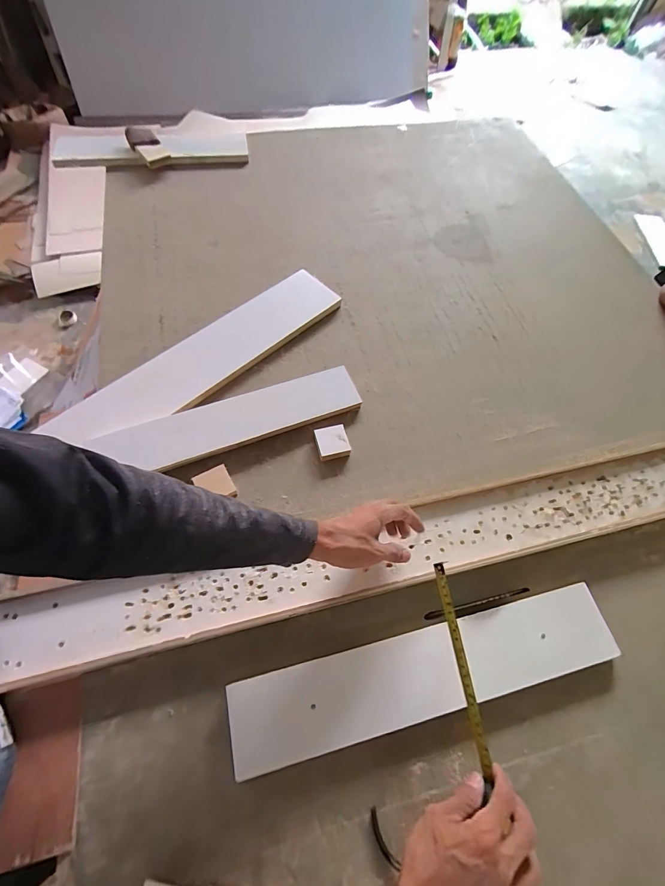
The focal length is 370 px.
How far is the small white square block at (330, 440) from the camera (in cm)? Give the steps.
Edges: (316, 446), (348, 440)
Real size ≈ 5.5 cm
Size in pixels = √((348 - 316)² + (446 - 440)²) = 33 px
Distance from the camera = focal length · real size / size in pixels = 370 · 5.5 / 33 = 61.7 cm
